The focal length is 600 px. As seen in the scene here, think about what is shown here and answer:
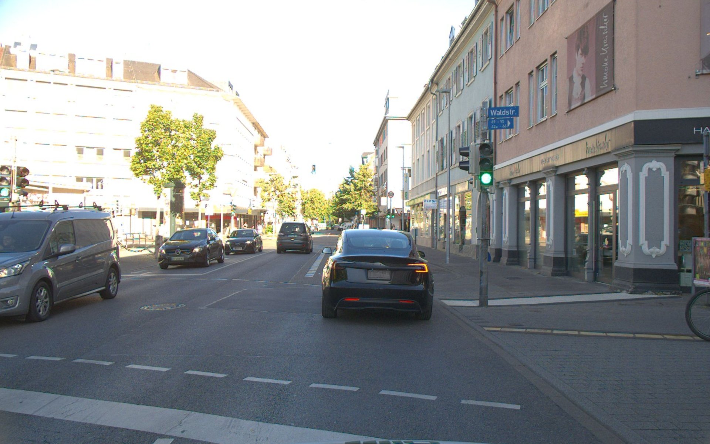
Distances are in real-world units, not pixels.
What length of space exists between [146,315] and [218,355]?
3.91 metres

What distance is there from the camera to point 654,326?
9.16 m

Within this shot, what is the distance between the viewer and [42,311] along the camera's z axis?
946cm

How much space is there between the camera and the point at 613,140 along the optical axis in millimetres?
14653

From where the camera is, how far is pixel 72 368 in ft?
21.5

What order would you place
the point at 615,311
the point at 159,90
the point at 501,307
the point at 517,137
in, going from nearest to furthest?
1. the point at 615,311
2. the point at 501,307
3. the point at 517,137
4. the point at 159,90

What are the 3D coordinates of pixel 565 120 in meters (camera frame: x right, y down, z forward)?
(6.16, -2.79, 17.94)

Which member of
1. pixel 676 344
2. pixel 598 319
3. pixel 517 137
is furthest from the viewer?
pixel 517 137

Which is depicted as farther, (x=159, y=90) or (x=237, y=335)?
(x=159, y=90)

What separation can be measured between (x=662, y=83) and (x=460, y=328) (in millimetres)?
8156

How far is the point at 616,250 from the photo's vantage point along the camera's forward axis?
15.2 meters

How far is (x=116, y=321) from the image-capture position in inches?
391

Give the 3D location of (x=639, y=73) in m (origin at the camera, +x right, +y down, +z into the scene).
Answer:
(6.35, -3.14, 13.64)

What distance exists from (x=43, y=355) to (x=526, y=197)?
18.5m

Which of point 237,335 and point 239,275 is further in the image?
point 239,275

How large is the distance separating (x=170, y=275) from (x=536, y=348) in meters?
15.1

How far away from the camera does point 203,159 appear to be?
38.1m

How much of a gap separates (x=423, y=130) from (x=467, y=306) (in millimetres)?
38058

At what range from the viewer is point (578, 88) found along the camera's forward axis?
16.9 meters

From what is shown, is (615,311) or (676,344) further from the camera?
(615,311)

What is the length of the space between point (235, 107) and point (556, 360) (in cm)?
7215

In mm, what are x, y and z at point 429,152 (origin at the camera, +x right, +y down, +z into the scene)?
(5173, -4664, 44743)

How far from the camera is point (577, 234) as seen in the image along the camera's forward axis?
1864cm
